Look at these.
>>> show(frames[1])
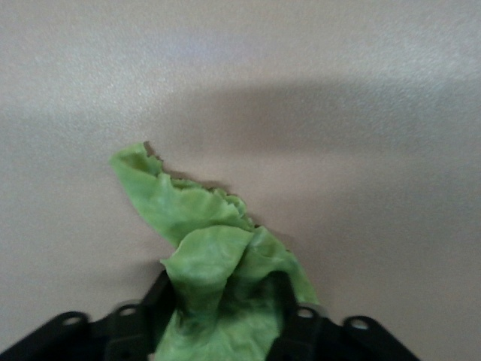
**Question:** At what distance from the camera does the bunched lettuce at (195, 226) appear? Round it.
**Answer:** 13 centimeters

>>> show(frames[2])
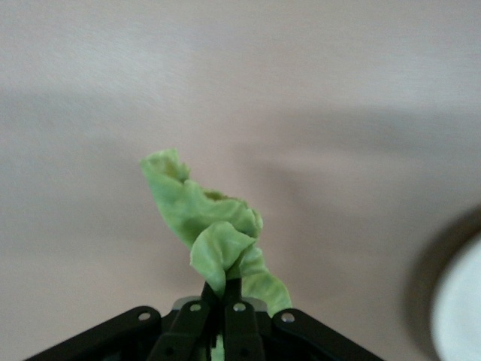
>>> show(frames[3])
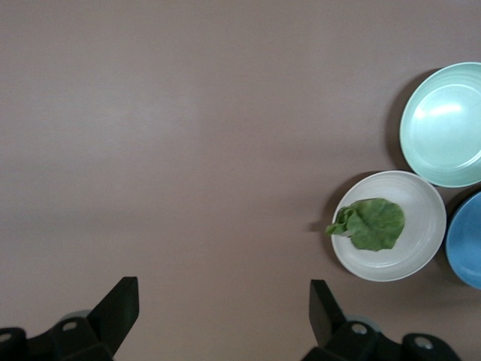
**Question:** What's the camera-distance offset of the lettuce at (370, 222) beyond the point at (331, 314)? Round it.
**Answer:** 38 centimeters

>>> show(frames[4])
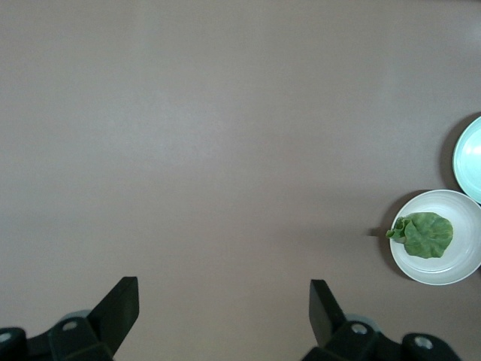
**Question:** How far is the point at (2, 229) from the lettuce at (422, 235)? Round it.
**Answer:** 92 centimeters

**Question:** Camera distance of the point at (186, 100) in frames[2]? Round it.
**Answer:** 23 centimeters

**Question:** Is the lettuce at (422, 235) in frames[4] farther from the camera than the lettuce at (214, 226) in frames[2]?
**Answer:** yes

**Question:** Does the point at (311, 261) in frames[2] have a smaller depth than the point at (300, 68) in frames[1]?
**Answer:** no

